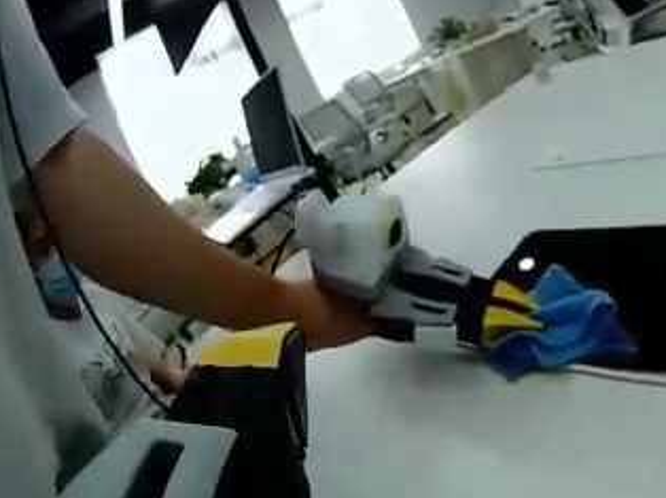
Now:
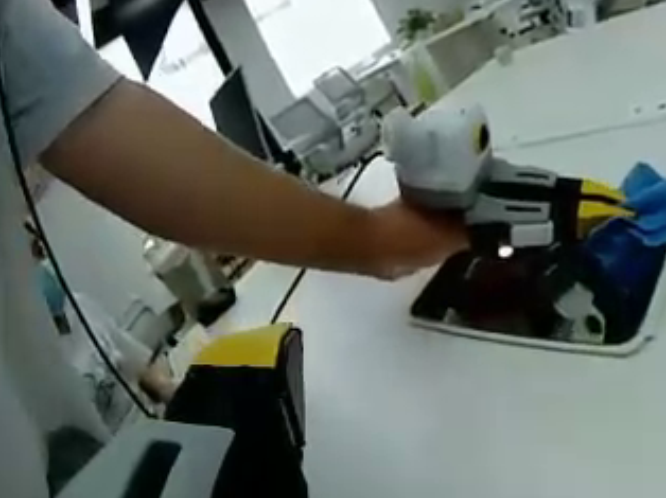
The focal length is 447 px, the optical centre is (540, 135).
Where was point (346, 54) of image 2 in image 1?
[377, 59]
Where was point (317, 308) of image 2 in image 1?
hidden
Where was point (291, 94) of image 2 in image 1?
[321, 95]
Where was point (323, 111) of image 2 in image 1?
[351, 114]
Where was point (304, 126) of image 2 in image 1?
[332, 127]
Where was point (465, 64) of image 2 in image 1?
[496, 77]
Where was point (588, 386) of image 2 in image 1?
[632, 414]
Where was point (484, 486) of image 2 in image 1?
out of view
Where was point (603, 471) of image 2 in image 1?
[645, 497]
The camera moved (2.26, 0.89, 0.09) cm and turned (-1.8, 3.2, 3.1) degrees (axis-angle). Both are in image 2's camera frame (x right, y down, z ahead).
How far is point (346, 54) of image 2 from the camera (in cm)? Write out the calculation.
Match in image 1: (377, 59)
Lens distortion: too large to triangulate
Depth ~ 489.3 cm
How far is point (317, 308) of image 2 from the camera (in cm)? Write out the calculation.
Match in image 1: hidden, so can't triangulate
Depth ~ 45.6 cm
